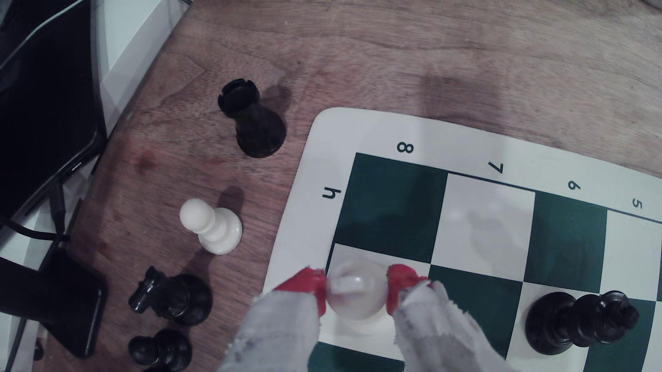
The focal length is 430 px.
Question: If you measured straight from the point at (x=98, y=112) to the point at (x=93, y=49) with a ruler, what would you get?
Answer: I'd say 5.9 cm.

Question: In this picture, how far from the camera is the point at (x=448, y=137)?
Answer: Its depth is about 16.8 cm.

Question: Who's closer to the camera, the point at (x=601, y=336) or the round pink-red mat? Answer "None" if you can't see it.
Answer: None

